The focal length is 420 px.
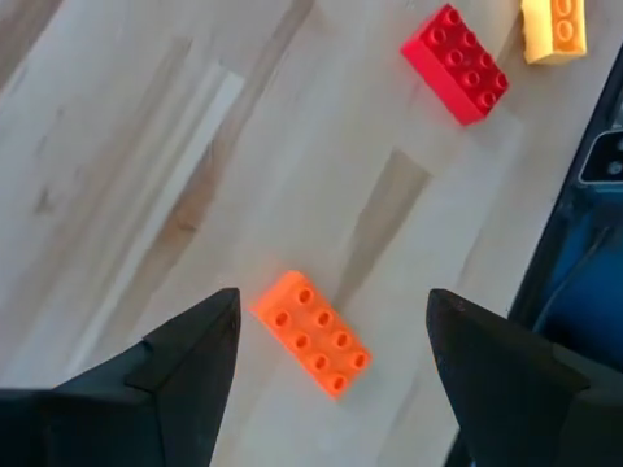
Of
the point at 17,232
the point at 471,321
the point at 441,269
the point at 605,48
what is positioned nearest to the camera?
the point at 471,321

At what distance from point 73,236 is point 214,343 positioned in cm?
15.1

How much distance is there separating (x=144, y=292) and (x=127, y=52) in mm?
118

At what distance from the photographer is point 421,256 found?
0.880 ft

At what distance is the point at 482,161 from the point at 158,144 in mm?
204

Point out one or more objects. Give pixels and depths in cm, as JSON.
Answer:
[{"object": "orange block", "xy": [312, 332], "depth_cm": 21.3}]

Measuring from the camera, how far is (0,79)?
0.598ft

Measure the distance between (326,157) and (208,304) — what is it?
0.16 meters

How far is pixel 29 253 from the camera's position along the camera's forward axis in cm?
19.0

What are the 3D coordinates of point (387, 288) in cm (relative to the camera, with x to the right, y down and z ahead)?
(4.7, 3.4, 26.0)

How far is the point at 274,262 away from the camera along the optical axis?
0.766ft

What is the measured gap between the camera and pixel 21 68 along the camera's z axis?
185 millimetres

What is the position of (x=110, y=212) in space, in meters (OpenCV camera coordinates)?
(-0.097, -0.010, 0.202)

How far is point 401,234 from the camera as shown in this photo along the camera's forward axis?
262 mm

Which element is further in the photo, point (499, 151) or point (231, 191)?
point (499, 151)

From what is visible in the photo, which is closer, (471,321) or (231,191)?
(471,321)

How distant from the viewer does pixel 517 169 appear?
0.964ft

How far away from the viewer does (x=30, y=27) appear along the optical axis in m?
0.19
